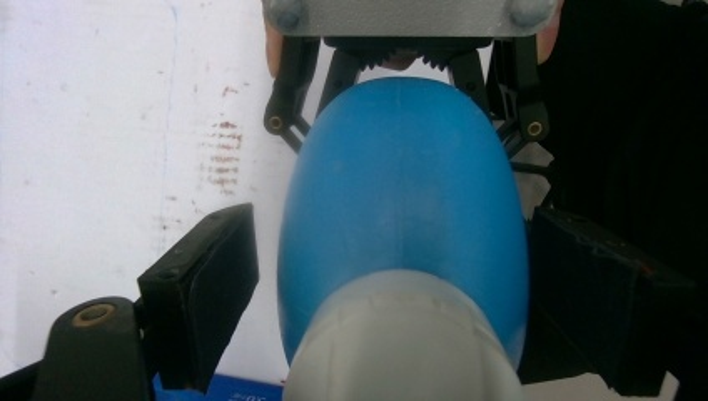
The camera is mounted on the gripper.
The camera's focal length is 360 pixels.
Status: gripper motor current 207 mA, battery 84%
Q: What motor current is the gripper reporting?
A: 207 mA
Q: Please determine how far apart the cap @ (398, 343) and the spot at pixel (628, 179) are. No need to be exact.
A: 42 cm.
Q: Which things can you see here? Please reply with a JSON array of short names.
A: ["blue bottle", "white cap", "black gripper fingers", "grey metal plate", "white surface with reddish-brown marks", "blue item at the bottom edge"]
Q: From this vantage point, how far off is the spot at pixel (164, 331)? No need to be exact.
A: 7 cm.
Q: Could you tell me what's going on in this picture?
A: A blue bottle with a white cap sits between the black fingers of a gripper, with a marked white surface on the left and a dark area on the right.
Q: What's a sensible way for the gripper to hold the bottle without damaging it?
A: Close the fingers gently on both sides of the body, firmly enough to stop it slipping but without squashing it.
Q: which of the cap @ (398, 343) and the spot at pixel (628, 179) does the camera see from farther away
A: The spot at pixel (628, 179).
